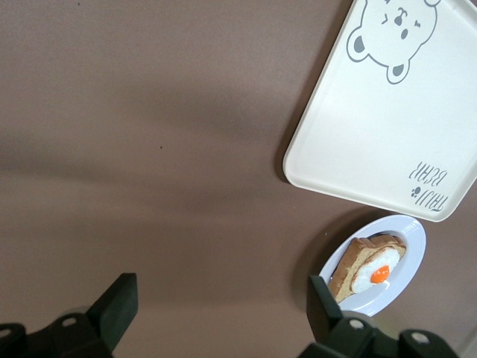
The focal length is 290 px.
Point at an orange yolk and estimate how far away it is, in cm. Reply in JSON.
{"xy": [378, 277], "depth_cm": 43.2}
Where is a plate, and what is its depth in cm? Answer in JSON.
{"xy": [368, 302], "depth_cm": 50.0}
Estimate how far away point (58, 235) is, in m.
0.28
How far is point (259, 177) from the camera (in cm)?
34.0
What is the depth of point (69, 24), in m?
0.22
